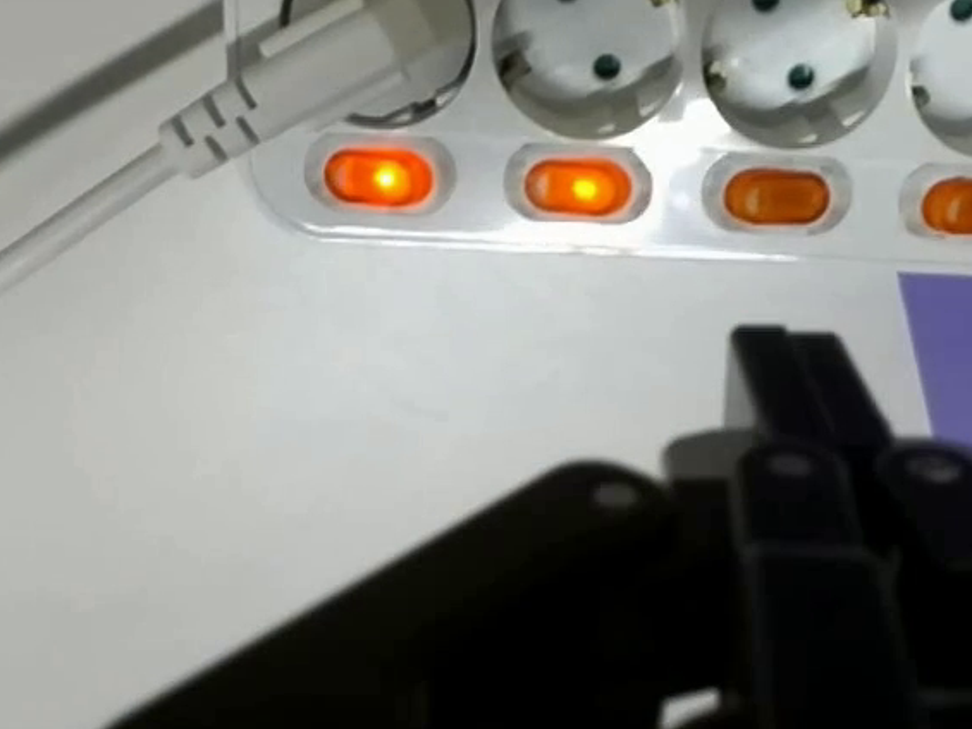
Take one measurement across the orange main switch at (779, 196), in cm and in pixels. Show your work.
Real size ≈ 2.3 cm
Opposite edges: (723, 196), (831, 196)
Size in pixels = 831 - 723 = 108 px
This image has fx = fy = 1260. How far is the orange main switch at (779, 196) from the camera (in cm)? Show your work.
Distance = focal length × real size / size in pixels = 1260 × 2.3 / 108 = 26.8 cm
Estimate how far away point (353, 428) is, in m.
0.329
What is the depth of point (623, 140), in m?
0.264
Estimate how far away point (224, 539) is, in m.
0.340
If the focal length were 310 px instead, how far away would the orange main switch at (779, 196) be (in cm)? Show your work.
Distance = focal length × real size / size in pixels = 310 × 2.3 / 108 = 6.6 cm
